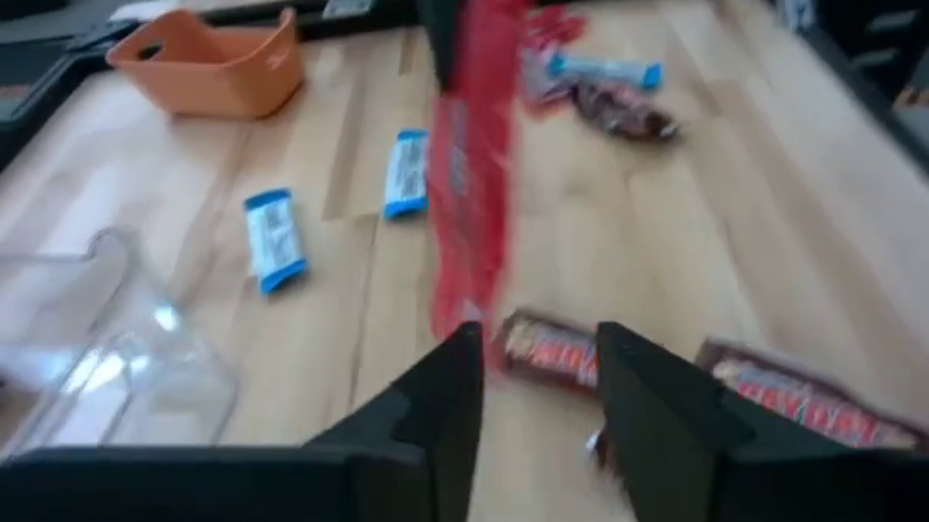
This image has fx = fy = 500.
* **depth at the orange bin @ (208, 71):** 412 mm
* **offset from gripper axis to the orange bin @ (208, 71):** 250 mm left and 59 mm up
